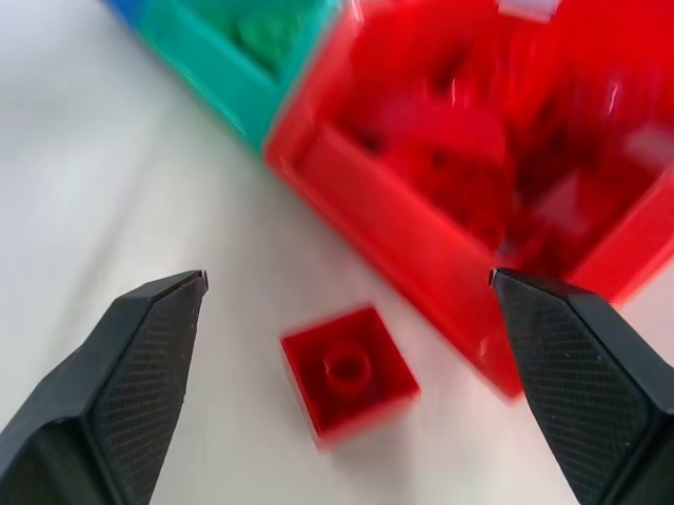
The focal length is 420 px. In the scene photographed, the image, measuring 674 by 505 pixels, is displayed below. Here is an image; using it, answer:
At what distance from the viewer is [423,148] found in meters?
0.150

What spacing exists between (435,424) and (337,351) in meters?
0.040

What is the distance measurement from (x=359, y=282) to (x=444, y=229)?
2.02 inches

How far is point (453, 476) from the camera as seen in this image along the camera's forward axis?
4.92 inches

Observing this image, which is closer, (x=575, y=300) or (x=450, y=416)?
(x=575, y=300)

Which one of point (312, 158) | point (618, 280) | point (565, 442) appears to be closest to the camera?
point (565, 442)

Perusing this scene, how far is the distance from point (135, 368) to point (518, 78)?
167 mm

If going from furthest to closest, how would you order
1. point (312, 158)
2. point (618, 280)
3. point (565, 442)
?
1. point (312, 158)
2. point (618, 280)
3. point (565, 442)

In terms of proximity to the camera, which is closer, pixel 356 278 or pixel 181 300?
pixel 181 300

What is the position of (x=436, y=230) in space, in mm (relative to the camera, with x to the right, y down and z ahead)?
(32, -6, 126)

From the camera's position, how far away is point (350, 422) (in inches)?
4.78

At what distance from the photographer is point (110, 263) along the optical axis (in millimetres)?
176

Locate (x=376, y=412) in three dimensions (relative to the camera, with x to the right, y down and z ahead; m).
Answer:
(0.013, 0.047, 0.122)

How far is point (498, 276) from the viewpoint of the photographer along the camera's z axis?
9.9 cm

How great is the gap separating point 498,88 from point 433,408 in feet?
0.396

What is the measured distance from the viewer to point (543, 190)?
156 millimetres

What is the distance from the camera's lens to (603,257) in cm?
10.6

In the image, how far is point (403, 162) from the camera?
0.151m

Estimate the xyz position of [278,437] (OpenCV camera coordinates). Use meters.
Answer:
(-0.016, 0.058, 0.130)

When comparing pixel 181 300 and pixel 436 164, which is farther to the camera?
pixel 436 164

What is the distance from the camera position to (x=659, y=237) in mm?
100

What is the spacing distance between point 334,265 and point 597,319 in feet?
0.368

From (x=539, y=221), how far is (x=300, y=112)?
0.093 meters
